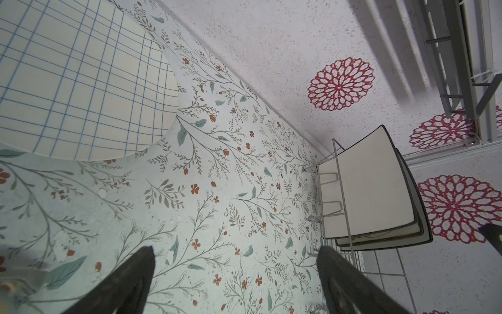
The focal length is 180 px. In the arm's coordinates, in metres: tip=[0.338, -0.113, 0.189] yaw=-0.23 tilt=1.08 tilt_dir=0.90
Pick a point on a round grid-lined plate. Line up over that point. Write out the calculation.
Round grid-lined plate: pixel (89, 86)
Where the gripper would land: (140, 253)
Error right in the picture ≈ -0.109 m
Error up in the picture ≈ 0.192 m
Picture right, in the arm's axes = (cos(yaw), sin(yaw)) = (cos(-0.23), sin(-0.23)) = (0.974, -0.228)
Picture up, in the arm's axes = (-sin(yaw), cos(yaw)) = (0.228, 0.974)
Move = error right × picture right + error up × picture up = -0.109 × (0.974, -0.228) + 0.192 × (0.228, 0.974) = (-0.062, 0.212) m
Target = tip + move = (0.338, -0.113) + (-0.062, 0.212) = (0.276, 0.099) m
Length of the move = √((-0.062)² + 0.212²) = 0.221 m
Lined up before the move (within 0.02 m)? 0.221 ≥ 0.02, so no
